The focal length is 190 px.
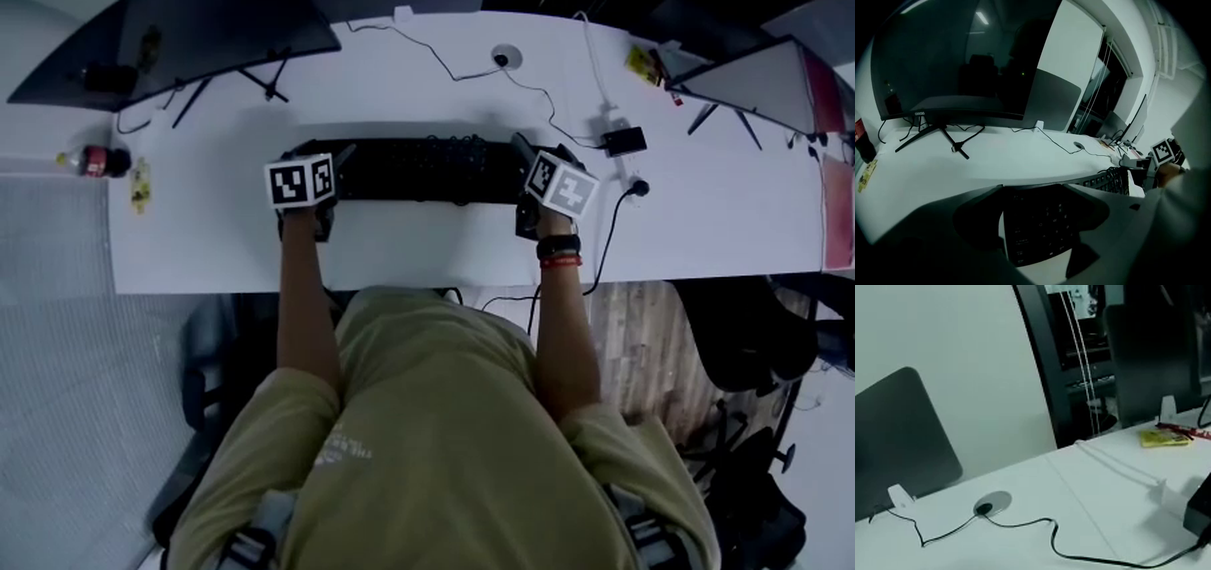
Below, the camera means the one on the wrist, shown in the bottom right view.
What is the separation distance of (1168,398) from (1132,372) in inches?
4.70

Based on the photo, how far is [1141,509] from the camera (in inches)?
8.13

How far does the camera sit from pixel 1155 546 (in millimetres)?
154

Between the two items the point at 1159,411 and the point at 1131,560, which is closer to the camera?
the point at 1131,560

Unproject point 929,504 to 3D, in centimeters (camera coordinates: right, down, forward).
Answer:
(-21.1, 14.8, 33.1)

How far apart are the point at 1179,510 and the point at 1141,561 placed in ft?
0.27

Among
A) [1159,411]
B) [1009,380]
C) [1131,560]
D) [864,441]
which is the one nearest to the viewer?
[1131,560]

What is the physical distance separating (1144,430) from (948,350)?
51.6 cm

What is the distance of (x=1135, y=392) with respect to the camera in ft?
1.33

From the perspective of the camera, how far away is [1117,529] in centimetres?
18.6

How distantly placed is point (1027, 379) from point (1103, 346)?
379mm

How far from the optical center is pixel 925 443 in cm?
33.4

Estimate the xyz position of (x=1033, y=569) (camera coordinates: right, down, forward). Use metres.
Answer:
(0.005, 0.139, 0.158)

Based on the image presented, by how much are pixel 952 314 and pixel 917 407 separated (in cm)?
32.1

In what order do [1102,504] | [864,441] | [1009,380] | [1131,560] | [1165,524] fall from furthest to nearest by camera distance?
[1009,380]
[864,441]
[1102,504]
[1165,524]
[1131,560]

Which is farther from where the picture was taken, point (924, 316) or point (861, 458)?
point (924, 316)

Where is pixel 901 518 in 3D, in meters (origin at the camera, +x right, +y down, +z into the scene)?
(-0.270, 0.173, 0.304)

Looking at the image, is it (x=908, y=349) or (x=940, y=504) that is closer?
(x=940, y=504)

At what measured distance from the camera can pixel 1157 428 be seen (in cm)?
40.7

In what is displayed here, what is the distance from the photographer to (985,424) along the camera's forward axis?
0.56m

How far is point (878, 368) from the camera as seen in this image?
45.6cm

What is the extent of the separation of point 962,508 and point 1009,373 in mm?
397

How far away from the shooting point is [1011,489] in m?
0.32
